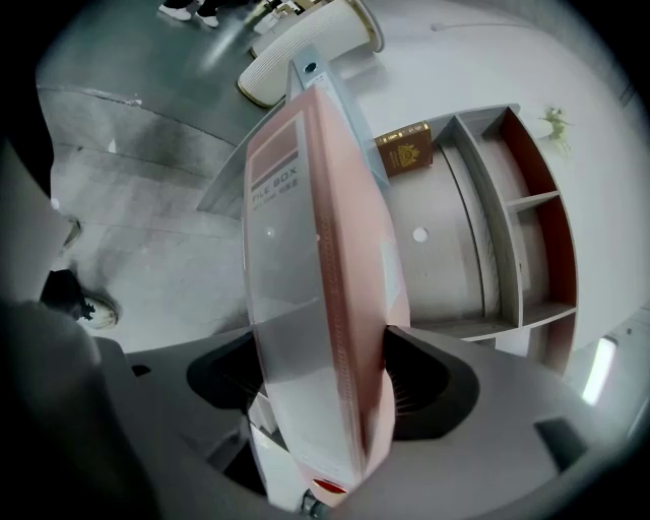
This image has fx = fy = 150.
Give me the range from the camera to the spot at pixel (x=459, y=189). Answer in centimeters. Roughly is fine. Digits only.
38
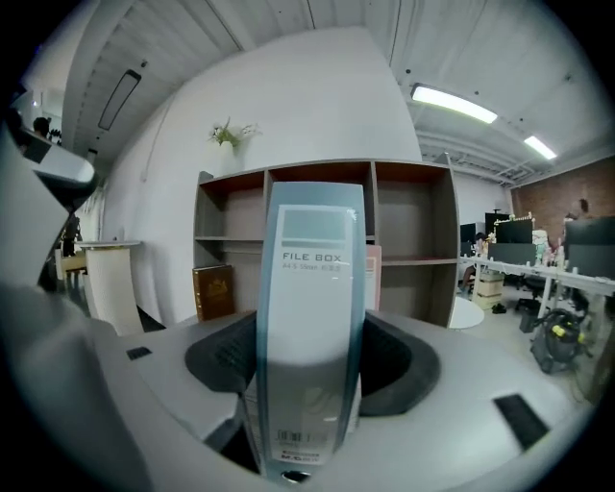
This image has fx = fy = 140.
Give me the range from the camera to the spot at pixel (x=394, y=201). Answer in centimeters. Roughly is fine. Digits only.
46
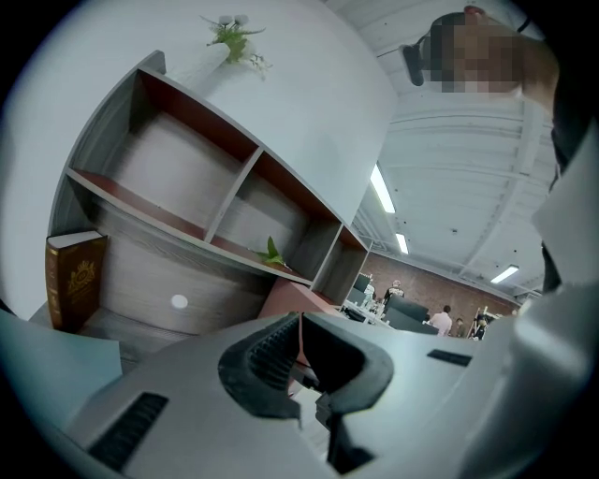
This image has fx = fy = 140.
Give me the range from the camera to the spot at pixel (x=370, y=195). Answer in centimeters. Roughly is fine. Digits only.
273
